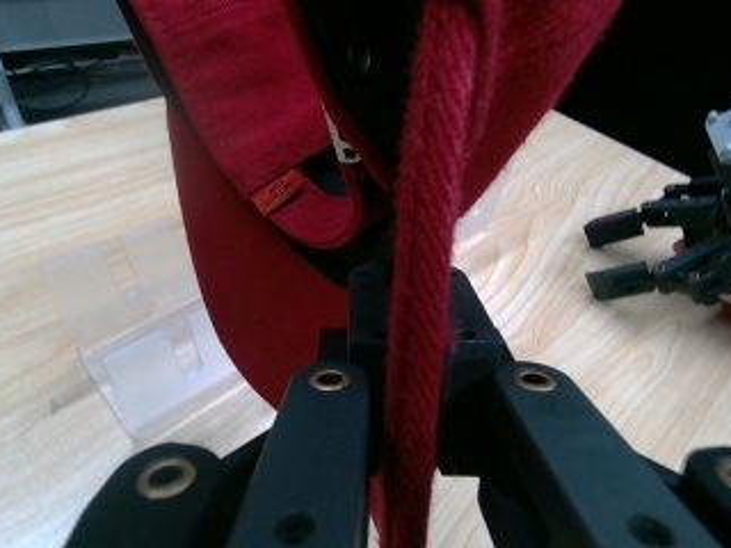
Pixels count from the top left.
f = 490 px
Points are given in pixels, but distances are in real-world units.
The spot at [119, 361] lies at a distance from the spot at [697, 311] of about 0.388 m.
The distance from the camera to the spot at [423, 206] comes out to 0.062 m.
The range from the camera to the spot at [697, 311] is 0.369 m.
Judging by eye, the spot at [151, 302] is 0.279 m from the camera.
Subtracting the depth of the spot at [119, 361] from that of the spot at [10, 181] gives 0.165 m.
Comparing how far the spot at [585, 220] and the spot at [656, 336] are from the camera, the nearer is the spot at [656, 336].
